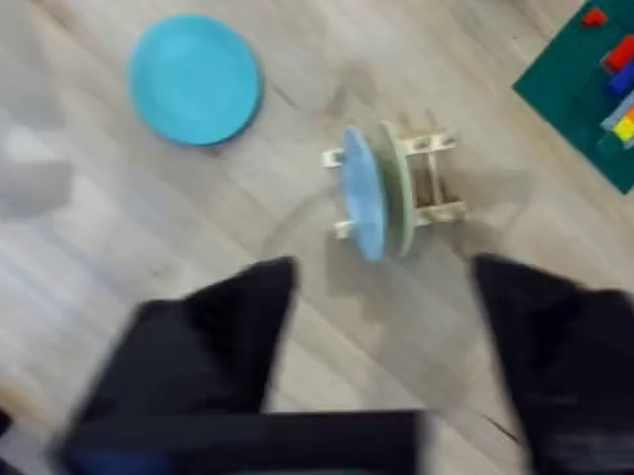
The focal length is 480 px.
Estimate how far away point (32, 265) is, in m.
0.451
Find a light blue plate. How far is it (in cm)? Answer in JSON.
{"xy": [194, 74], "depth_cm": 43.9}
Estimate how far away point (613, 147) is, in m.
0.419
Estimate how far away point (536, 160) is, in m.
0.481
